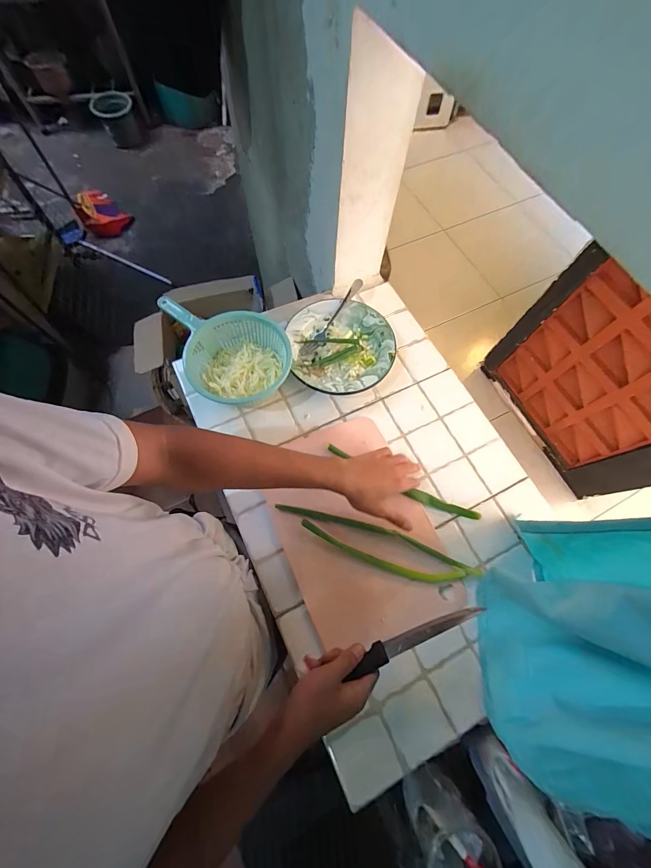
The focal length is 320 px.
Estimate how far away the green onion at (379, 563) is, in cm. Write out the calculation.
Edges: (278, 504), (462, 580)
Physical size ≈ 32.0 cm
Size in the image = sqrt((462 - 278)^2 + (580 - 504)^2) = 199 px
Depth = focal length * physical size / size in the image = 320 * 32.0 / 199 = 51.5 cm
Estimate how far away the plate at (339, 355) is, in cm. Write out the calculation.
Edges: (290, 345), (396, 345)
Physical size ≈ 21.0 cm
Size in the image = 396 - 290 = 106 px
Depth = focal length * physical size / size in the image = 320 * 21.0 / 106 = 63.4 cm
